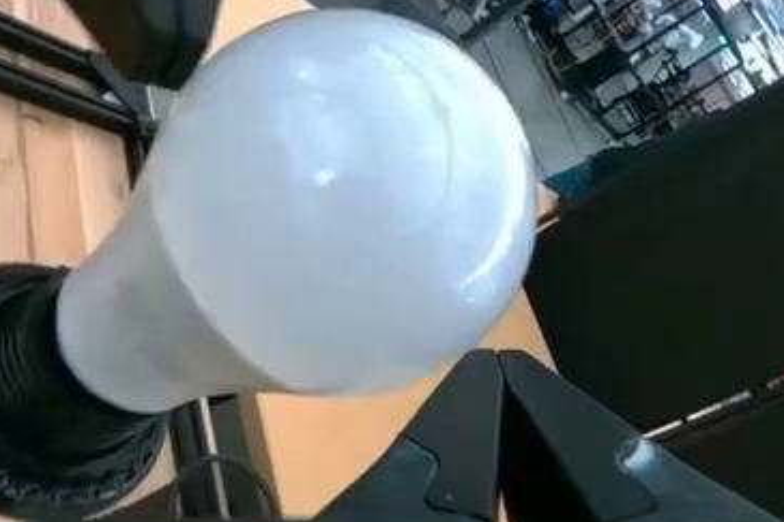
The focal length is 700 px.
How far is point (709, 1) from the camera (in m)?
5.073
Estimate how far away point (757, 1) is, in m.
4.913
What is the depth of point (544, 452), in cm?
7.4
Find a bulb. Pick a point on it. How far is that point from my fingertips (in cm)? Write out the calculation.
Where the fingertips would meet: at (495, 370), depth ≈ 10.9 cm
Bulb: at (306, 267), depth ≈ 8.9 cm
Ahead = object depth - fingertip depth = 8.9 - 10.9 = -2.0 cm
Right of the fingertips ≈ -2.6 cm
Down from the fingertips ≈ -1.7 cm
Total distance = √(ahead² + right² + down²) = √((-2.0)² + (-2.6)² + (-1.7)²) = 3.7 cm
